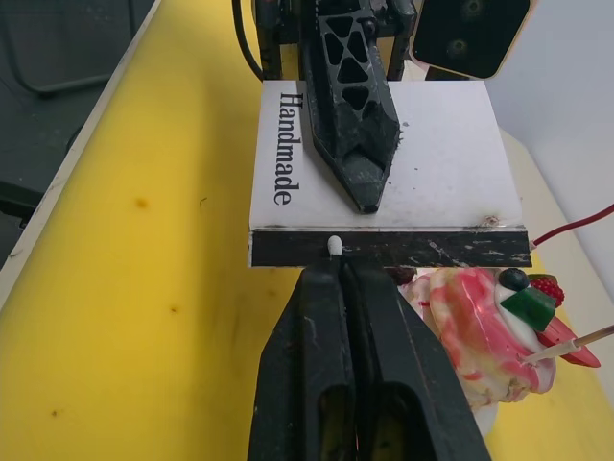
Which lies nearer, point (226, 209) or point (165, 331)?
point (165, 331)

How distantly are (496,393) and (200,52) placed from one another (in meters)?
0.30

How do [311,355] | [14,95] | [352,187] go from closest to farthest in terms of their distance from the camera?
[311,355] → [352,187] → [14,95]

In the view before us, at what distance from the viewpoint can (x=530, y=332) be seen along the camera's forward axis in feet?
0.62

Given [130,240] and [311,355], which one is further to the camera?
[130,240]

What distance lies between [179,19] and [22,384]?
0.28m

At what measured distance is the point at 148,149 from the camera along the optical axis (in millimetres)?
210

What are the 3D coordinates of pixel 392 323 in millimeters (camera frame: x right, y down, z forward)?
(15, 17, 68)

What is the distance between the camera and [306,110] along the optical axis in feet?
0.43

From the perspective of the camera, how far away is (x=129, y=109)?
21.8 cm

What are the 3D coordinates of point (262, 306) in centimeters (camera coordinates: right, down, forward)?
(-2.4, 4.1, 19.6)

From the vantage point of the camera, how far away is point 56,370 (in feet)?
0.44

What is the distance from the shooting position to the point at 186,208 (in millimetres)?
203

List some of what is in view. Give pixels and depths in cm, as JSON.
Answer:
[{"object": "match", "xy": [333, 245], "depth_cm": 10.7}]

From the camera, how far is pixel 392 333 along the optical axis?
6.6 cm

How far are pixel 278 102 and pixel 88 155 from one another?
11.3 centimetres

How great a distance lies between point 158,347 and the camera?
0.515ft

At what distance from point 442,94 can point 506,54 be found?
5.5cm
